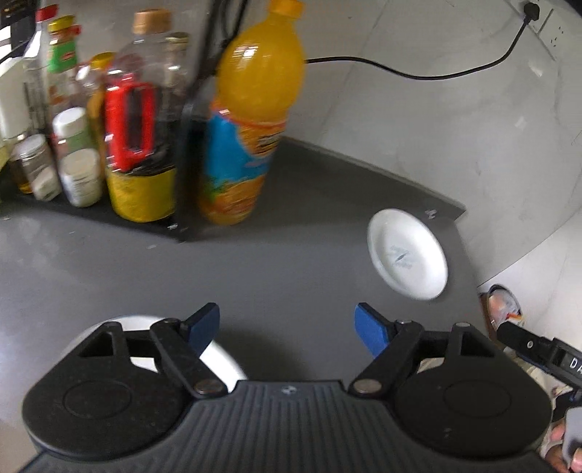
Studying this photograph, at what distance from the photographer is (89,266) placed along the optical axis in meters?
0.27

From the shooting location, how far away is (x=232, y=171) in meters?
0.28

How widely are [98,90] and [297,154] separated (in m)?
0.34

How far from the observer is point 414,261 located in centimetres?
45.3

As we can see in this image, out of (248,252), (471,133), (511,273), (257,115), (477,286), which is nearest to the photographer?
(257,115)

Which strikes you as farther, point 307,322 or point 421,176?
point 421,176

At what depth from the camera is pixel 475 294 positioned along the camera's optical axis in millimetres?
484

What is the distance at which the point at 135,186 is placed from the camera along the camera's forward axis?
251 mm

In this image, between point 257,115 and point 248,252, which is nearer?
point 257,115

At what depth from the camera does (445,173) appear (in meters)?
0.50

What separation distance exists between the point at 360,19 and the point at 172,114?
0.28 m

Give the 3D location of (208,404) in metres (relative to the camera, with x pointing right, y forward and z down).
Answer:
(-0.018, 0.052, 0.037)

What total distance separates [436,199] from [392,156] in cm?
16.6

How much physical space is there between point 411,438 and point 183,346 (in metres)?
0.07

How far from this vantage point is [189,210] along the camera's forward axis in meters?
0.36

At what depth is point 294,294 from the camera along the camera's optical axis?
348 mm

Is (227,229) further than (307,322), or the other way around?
(227,229)

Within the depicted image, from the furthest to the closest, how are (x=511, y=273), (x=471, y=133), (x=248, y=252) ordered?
(x=511, y=273), (x=471, y=133), (x=248, y=252)

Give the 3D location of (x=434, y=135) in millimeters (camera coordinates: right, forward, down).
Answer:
(273, 426, -201)

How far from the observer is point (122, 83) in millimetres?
170

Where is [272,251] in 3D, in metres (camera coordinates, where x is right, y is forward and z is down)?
(-0.023, 0.372, 0.012)

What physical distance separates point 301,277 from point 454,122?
1.294 ft

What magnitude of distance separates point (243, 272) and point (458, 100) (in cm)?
45.6
